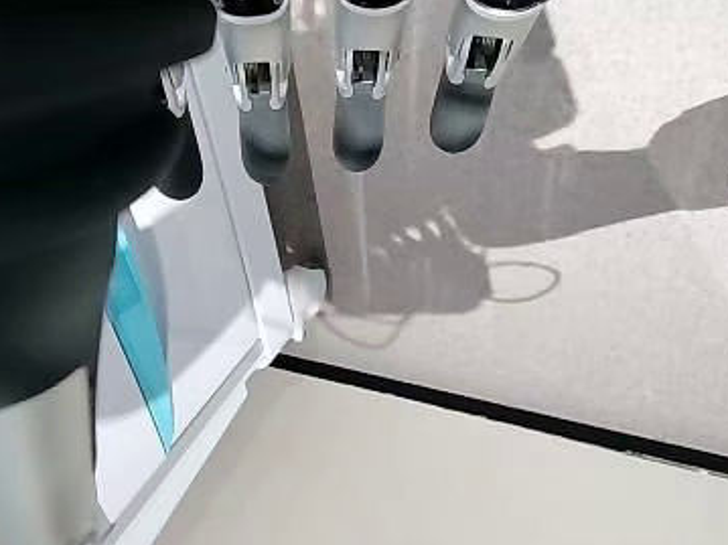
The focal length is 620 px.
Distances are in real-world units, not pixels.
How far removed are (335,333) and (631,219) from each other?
487 mm

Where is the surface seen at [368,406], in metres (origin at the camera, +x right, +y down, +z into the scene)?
(0.008, 0.216, 0.988)

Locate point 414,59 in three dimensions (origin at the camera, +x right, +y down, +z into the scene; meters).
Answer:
(0.058, -0.241, 0.735)

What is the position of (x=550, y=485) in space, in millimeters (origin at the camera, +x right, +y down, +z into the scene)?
(254, 292, 852)

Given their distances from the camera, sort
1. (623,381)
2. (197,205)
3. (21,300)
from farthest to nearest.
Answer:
1. (623,381)
2. (197,205)
3. (21,300)

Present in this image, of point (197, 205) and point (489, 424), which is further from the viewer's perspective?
point (489, 424)

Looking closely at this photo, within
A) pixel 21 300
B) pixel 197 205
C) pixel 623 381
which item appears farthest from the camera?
pixel 623 381

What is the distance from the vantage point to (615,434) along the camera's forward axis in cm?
91.7

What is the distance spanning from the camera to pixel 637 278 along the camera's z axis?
2.566ft

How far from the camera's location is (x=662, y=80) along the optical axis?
2.141 feet

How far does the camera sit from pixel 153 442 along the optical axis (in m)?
0.602

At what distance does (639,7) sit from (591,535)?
608mm

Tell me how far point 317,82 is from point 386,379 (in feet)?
1.614

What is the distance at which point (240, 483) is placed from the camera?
2.931 ft

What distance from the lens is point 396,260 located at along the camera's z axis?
0.906 m

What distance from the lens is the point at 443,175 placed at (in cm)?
80.4

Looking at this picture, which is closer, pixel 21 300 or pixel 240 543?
pixel 21 300

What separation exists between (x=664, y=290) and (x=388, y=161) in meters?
0.372

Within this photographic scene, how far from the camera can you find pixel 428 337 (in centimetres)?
96.5

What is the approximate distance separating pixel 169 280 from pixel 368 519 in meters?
0.446

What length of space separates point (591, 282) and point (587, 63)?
271mm

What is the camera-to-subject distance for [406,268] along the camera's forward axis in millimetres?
906

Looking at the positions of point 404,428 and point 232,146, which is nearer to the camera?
point 232,146
